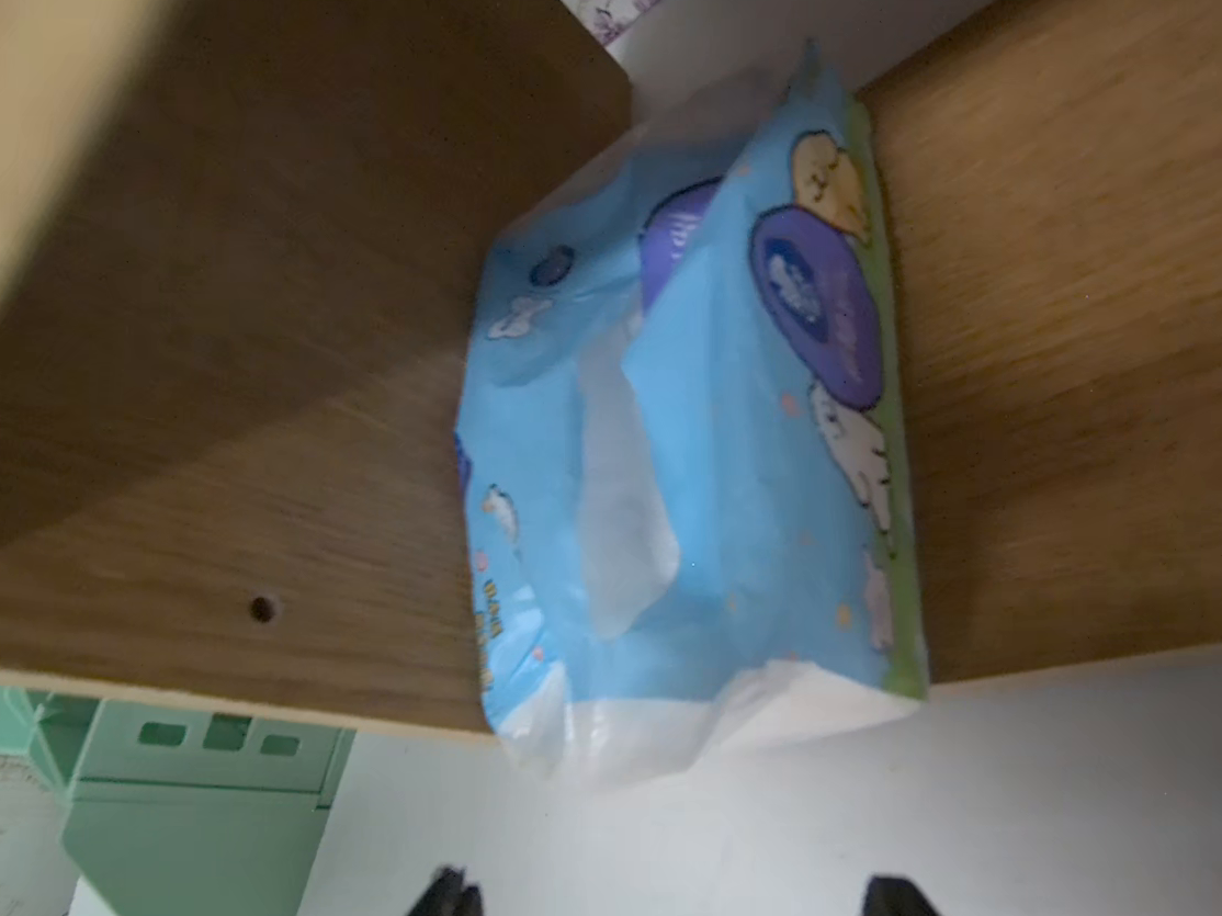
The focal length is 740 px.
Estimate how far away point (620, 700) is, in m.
0.12
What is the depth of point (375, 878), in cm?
26.3
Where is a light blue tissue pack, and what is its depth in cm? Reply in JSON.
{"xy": [692, 436], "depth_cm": 12.4}
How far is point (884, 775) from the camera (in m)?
0.16
